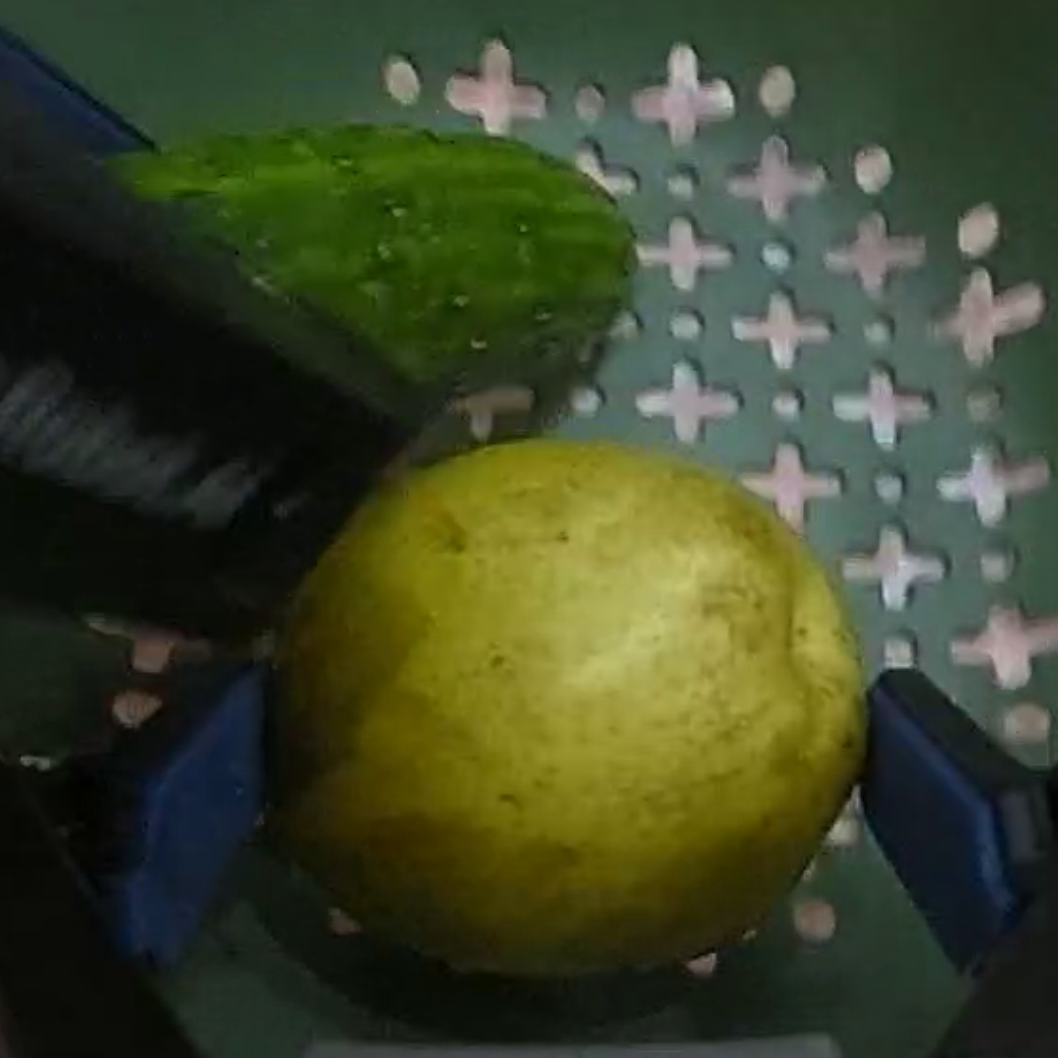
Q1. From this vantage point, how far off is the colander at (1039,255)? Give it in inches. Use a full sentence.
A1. In camera coordinates, the colander at (1039,255) has a depth of 8.3 inches.

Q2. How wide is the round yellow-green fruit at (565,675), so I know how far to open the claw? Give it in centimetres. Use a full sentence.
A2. The breadth of the round yellow-green fruit at (565,675) is about 5.3 centimetres.

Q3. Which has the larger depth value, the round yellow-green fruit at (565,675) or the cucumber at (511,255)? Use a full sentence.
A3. Between the cucumber at (511,255) and the round yellow-green fruit at (565,675), the one that lies farther from the camera is the cucumber.

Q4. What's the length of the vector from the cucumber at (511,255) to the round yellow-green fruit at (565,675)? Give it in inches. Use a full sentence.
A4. The actual distance between the cucumber at (511,255) and the round yellow-green fruit at (565,675) is close to 3.1 inches.

